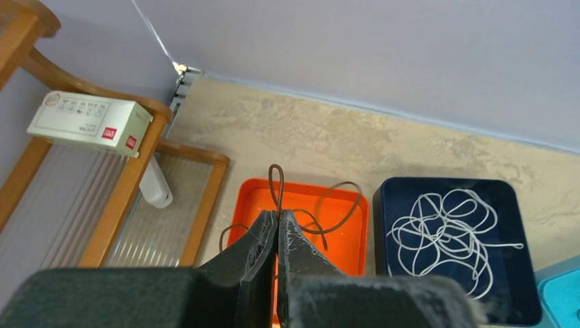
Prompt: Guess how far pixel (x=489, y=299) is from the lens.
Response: About 40.2 centimeters.

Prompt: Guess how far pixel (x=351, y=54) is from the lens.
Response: About 42.1 centimeters.

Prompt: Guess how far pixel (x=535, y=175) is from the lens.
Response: About 46.5 centimeters.

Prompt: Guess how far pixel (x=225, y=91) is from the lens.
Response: About 54.5 centimeters.

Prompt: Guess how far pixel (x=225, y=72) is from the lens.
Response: About 55.4 centimeters.

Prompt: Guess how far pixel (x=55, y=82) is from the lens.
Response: About 32.2 centimeters.

